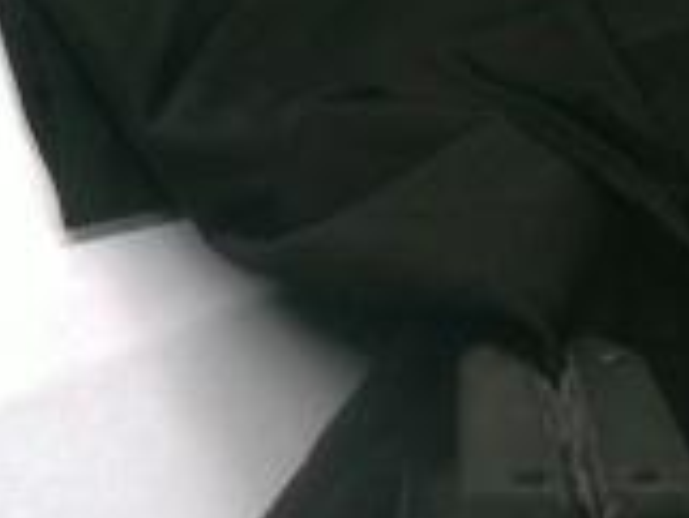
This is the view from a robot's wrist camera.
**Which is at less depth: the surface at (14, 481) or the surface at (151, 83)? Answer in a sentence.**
Between the surface at (151, 83) and the surface at (14, 481), the nearer to the camera turns out to be the surface at (14, 481).

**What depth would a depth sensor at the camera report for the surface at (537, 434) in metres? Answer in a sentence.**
The camera is separated from the surface at (537, 434) by 0.086 m.

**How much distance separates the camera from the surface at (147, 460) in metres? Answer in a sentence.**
From the lens, the surface at (147, 460) is about 0.154 m away.

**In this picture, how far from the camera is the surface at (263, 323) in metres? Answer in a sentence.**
The estimated depth of the surface at (263, 323) from the camera is 0.172 m.

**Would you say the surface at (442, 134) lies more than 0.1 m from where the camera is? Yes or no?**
yes

